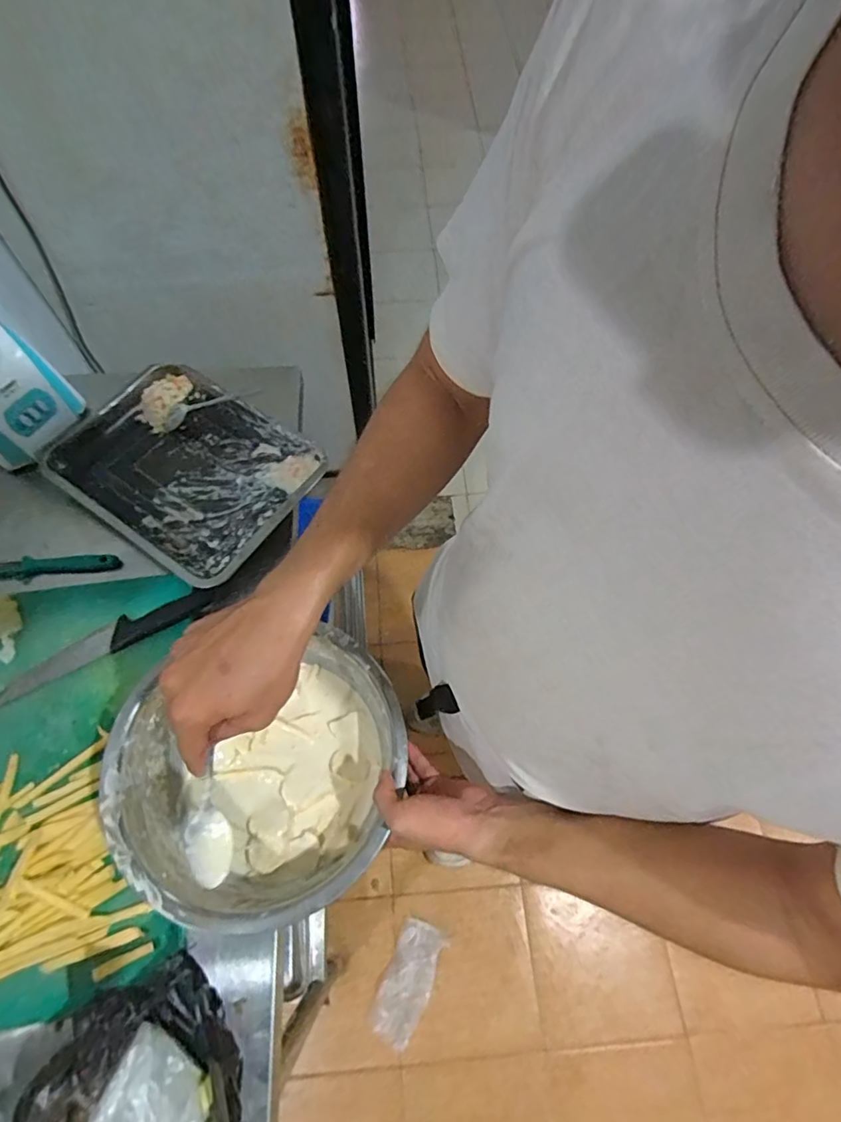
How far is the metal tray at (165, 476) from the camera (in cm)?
75.3
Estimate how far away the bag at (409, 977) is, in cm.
113.1
